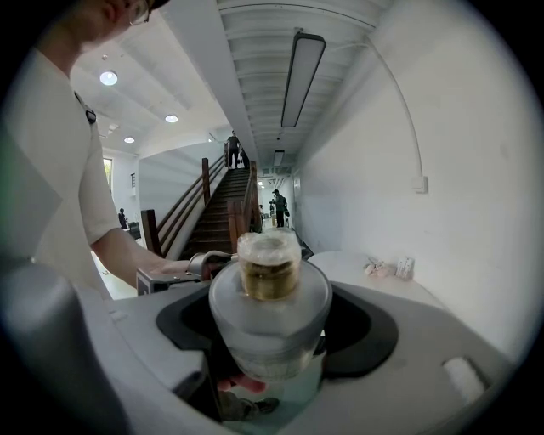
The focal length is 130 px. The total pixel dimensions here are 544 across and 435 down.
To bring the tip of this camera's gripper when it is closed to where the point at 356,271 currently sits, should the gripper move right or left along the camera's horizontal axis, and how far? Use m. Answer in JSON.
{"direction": "right", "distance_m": 0.579}

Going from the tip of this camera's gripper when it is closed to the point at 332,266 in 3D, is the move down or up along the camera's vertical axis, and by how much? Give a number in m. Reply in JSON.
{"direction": "down", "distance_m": 0.316}

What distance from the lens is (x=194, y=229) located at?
2426 millimetres

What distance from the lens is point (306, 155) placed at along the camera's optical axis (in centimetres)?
254.0

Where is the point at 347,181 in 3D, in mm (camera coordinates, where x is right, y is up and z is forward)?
(798, 387, 1253)

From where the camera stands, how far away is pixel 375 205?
87.7 cm

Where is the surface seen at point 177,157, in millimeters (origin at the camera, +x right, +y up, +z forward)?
(-1901, 1181, 2065)

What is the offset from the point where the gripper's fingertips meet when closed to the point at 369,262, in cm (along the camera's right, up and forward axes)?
(75.7, -29.9, 73.2)

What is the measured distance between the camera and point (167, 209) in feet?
5.90

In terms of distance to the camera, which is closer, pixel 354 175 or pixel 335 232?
pixel 354 175

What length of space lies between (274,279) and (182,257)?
2.58 meters

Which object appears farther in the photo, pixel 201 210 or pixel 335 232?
pixel 201 210

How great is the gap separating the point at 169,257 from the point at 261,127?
2.63 metres

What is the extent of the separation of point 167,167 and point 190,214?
1.03 m

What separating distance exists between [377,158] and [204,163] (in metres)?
3.56

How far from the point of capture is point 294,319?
0.198 feet

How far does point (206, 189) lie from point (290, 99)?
9.421 ft

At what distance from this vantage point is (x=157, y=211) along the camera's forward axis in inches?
62.51

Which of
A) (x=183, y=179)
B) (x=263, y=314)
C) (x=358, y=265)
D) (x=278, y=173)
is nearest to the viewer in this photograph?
(x=263, y=314)

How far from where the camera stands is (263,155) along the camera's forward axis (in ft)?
10.73

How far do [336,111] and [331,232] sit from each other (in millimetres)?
1569

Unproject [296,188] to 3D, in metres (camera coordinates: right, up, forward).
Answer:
(0.692, 0.876, 3.795)

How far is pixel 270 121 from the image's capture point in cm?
177.1

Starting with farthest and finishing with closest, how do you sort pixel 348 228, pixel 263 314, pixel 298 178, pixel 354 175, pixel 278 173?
pixel 278 173
pixel 298 178
pixel 348 228
pixel 354 175
pixel 263 314

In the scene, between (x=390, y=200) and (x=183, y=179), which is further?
(x=183, y=179)

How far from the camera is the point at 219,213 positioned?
279.0 centimetres

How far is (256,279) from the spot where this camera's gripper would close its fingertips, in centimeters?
4.1
